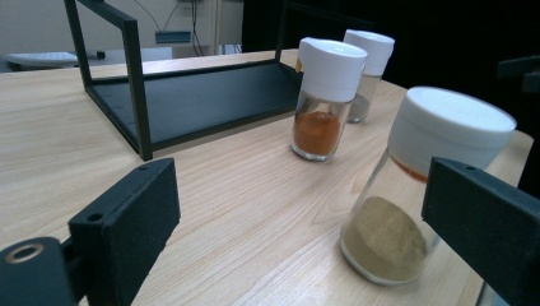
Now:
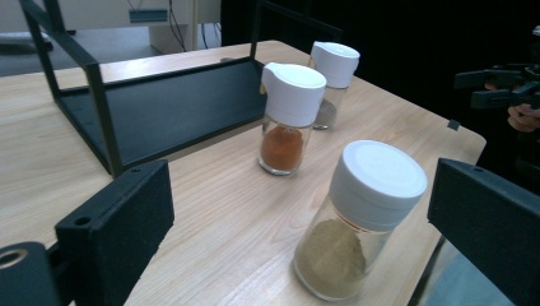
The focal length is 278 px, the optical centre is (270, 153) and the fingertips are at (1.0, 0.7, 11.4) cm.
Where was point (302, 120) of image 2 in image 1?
[342, 94]
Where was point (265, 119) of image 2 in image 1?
[300, 98]
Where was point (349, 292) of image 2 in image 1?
[411, 273]
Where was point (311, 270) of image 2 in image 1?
[365, 246]
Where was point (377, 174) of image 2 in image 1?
[452, 110]
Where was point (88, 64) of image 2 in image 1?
[126, 20]
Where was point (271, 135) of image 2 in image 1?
[306, 118]
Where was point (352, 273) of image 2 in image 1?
[411, 252]
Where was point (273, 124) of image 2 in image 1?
[308, 104]
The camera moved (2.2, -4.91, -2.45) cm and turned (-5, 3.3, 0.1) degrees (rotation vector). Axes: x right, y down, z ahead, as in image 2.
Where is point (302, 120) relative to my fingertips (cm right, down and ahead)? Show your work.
In image 1: (342, 94)
Lens distortion: small
Corrected for the turn = (342, 94) rotated by (5, -3.3, -0.1) degrees = (326, 69)
Disparity in y = 69 - 120 = -51 px
Pixels from centre = 69 - 153 = -84 px
Depth = (focal length * move down - pixels from centre * move ahead) / disparity = (278 * (-4.91) - (-84) * (-2.45)) / (-51) = (-1364.98 - 205.8) / (-51) = -1570.78 / (-51) = 30.8 cm
Right of the camera = (x - centre x) * depth / focal length = (302 - 270) * 30.8 / 278 = 3.5 cm
Down from the camera = (y - centre y) * depth / focal length = (120 - 153) * 30.8 / 278 = -3.7 cm
Offset = (right, down, depth) - fingertips = (3.5, -3.7, 30.8) - (1.0, 0.7, 11.4) = (2.5, -4.4, 19.4) cm
Would the fingertips close on that exact spot? no
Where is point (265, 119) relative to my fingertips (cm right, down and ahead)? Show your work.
In image 1: (300, 98)
Lens distortion: small
Corrected for the turn = (300, 98) rotated by (5, -3.3, -0.1) degrees = (284, 73)
Disparity in y = 73 - 119 = -46 px
Pixels from centre = 73 - 153 = -80 px
Depth = (focal length * move down - pixels from centre * move ahead) / disparity = (278 * (-4.91) - (-80) * (-2.45)) / (-46) = (-1364.98 - 196) / (-46) = -1560.98 / (-46) = 33.9 cm
Right of the camera = (x - centre x) * depth / focal length = (265 - 270) * 33.9 / 278 = -0.6 cm
Down from the camera = (y - centre y) * depth / focal length = (119 - 153) * 33.9 / 278 = -4.1 cm
Offset = (right, down, depth) - fingertips = (-0.6, -4.1, 33.9) - (1.0, 0.7, 11.4) = (-1.6, -4.8, 22.5) cm
Would the fingertips close on that exact spot? no
